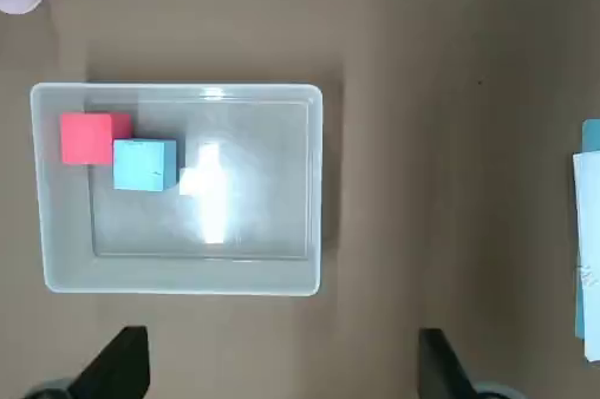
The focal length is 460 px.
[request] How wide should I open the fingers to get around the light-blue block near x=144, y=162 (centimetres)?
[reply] about 7.3 centimetres
